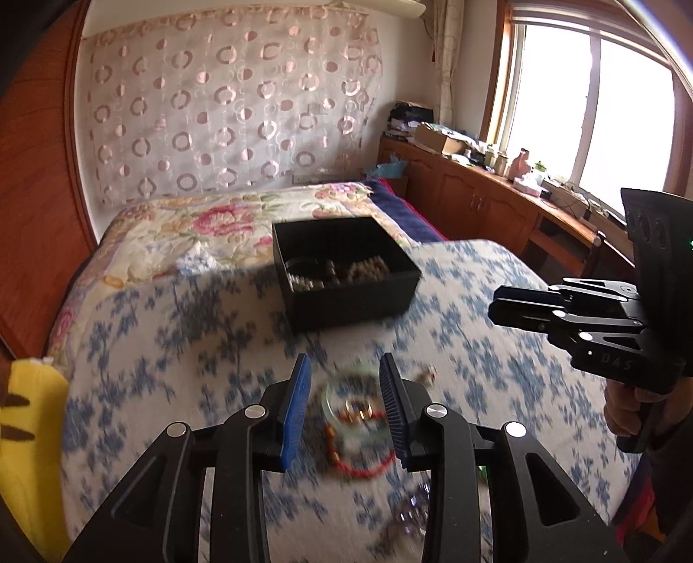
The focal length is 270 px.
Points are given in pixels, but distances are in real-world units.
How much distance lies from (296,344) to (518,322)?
0.610 ft

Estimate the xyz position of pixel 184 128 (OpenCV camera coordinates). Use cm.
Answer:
(-113.5, -116.7, 134.2)

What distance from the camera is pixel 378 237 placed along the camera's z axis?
12.51 inches

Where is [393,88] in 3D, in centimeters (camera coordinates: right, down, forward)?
(40.7, -174.9, 174.4)

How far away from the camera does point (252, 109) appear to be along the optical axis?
148.6 cm

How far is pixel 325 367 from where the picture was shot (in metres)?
0.227

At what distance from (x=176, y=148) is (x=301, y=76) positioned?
1.038 meters

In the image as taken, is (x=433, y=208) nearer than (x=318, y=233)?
No

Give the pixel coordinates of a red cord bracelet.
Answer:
(362, 466)

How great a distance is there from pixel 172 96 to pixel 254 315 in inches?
77.26

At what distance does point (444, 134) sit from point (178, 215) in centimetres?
164.5

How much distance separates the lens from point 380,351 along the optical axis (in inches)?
9.71

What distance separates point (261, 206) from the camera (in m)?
1.130

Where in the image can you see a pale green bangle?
[353,401]

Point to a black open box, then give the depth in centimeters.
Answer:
(347,271), 30.8 centimeters

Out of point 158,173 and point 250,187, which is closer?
point 158,173

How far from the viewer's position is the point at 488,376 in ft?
0.762

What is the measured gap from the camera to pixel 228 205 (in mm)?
1111

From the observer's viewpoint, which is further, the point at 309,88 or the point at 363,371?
the point at 309,88

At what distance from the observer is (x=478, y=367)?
23.9 cm

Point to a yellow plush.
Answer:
(26, 433)
